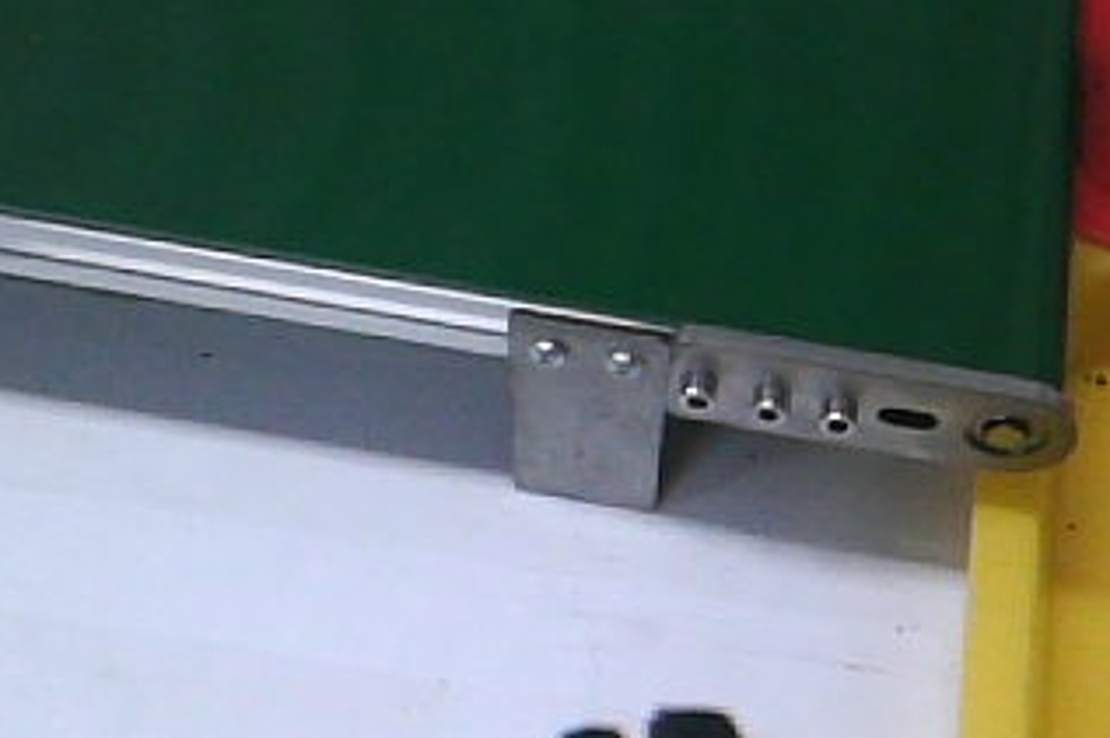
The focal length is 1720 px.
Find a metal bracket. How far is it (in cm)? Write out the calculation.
Position in the image: (590, 382)
Endpoints: (516, 404), (662, 416)
Size in pixels = √((662 - 516)² + (416 - 404)²) = 146 px
Actual size ≈ 3.2 cm
Depth = focal length · actual size / size in pixels = 1720 · 3.2 / 146 = 37.7 cm
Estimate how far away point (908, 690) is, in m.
0.376
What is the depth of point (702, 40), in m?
0.383
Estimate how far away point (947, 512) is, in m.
0.401
